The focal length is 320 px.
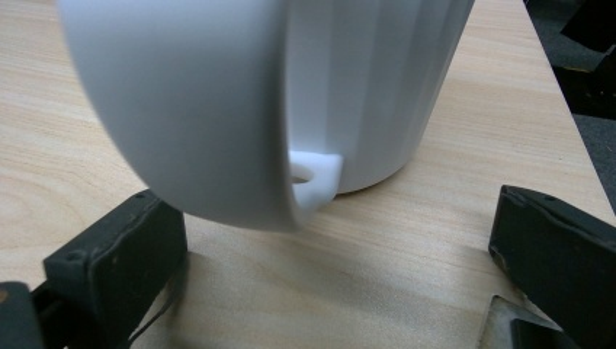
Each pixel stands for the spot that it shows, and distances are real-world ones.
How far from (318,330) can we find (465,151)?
0.090 m

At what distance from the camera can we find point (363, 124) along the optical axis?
83 millimetres

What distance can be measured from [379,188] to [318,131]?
0.042m

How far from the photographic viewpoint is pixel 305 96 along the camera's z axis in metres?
0.077

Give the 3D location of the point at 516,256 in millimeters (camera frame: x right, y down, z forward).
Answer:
(51, 20, 77)

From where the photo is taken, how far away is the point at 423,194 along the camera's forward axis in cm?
11.3

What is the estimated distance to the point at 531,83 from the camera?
0.159 metres

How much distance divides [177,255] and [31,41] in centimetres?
19.6

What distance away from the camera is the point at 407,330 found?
84mm

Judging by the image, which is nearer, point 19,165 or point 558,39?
point 19,165

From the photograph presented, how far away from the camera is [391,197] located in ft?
0.370

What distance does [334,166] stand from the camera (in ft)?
0.285

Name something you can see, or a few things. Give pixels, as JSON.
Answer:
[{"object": "handle", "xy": [315, 178]}]

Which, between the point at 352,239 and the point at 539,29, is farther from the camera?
the point at 539,29

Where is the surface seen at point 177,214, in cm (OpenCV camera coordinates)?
(-3.3, 1.0, 8.1)

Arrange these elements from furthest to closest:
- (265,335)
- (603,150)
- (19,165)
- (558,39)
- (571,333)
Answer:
(558,39)
(603,150)
(19,165)
(265,335)
(571,333)

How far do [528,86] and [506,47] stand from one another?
0.041 m

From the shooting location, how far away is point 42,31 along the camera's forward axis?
0.201 metres
